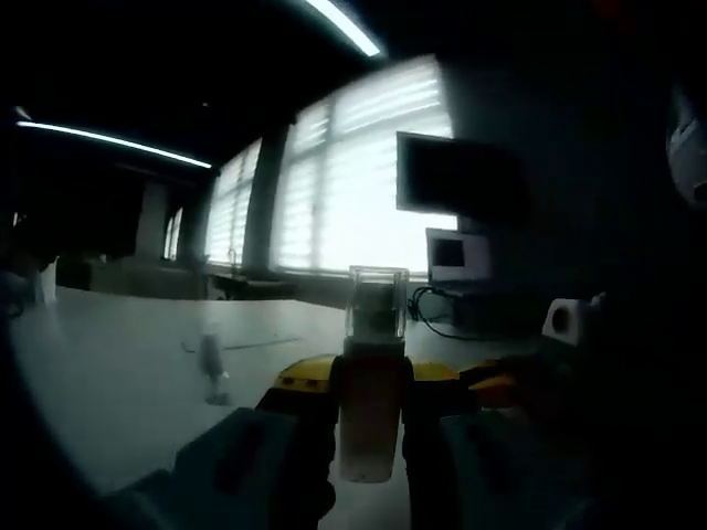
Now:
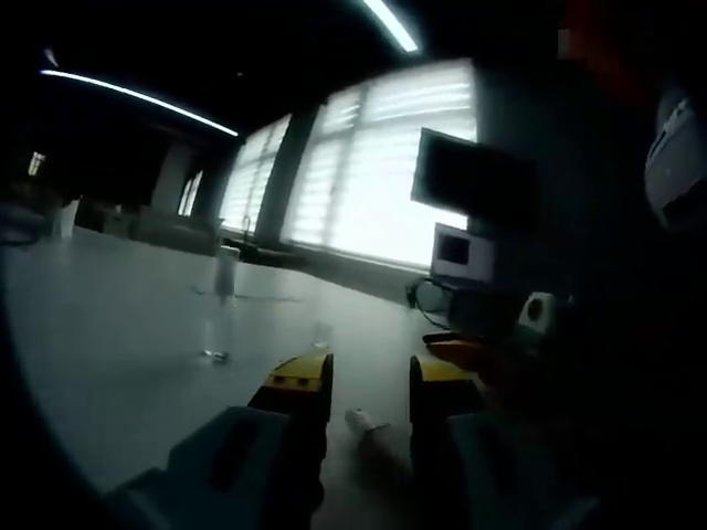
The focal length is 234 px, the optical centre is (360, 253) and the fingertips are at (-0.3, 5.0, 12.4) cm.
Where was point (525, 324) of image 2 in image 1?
[551, 336]
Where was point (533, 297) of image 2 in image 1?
[556, 305]
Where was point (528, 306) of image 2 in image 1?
[552, 316]
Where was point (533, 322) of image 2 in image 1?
[560, 335]
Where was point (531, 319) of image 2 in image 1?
[558, 331]
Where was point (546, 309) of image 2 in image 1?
[574, 318]
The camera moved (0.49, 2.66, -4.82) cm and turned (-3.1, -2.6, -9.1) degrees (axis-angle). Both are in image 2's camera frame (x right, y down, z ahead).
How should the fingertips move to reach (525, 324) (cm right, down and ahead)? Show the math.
Match in image 1: (551, 336)
Lens distortion: too large to triangulate
Estimated depth ≈ 23.0 cm
Right of the camera ≈ 20.8 cm
Down from the camera ≈ 8.9 cm
From the fingertips = (right, down, depth) - fingertips = (20.8, 8.9, 23.0) - (-0.3, 5.0, 12.4) = (21.1, 3.9, 10.6) cm
Between the fingers? no
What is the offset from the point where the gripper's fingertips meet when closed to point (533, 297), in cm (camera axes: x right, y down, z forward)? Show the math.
Match in image 1: (556, 305)
Lens distortion: too large to triangulate
Estimated depth ≈ 23.0 cm
Right of the camera ≈ 21.7 cm
Down from the camera ≈ 5.6 cm
From the fingertips = (right, down, depth) - fingertips = (21.7, 5.6, 23.0) - (-0.3, 5.0, 12.4) = (22.0, 0.6, 10.6) cm
Between the fingers? no
